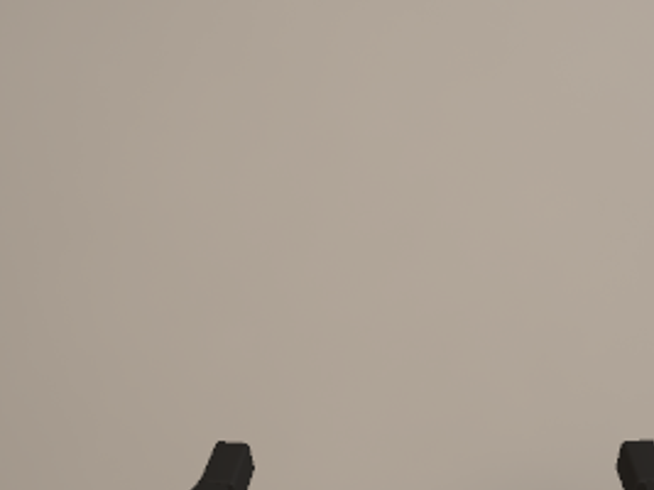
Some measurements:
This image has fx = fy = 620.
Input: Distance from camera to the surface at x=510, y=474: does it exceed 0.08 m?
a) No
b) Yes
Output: b
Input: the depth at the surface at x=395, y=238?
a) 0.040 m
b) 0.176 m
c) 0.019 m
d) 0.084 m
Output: b
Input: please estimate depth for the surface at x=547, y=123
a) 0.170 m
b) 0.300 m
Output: a
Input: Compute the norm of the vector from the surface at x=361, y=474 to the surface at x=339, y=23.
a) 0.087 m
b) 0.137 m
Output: b
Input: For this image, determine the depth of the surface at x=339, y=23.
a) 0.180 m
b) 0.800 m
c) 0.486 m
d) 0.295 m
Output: a
